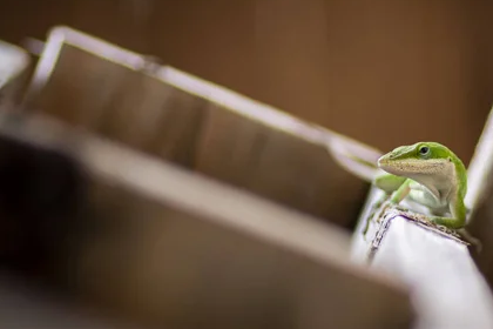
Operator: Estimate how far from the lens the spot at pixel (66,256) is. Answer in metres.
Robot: about 0.099 metres
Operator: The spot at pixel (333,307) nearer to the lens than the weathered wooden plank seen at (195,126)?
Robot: yep
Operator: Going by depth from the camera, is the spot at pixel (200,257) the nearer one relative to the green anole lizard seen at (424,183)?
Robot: yep
